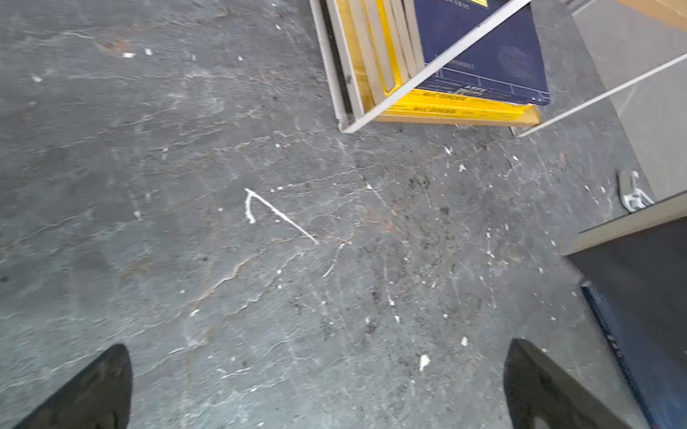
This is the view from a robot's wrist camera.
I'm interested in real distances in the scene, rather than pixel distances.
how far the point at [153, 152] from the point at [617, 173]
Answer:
715 mm
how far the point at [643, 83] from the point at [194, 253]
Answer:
894 mm
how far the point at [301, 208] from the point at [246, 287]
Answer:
72 mm
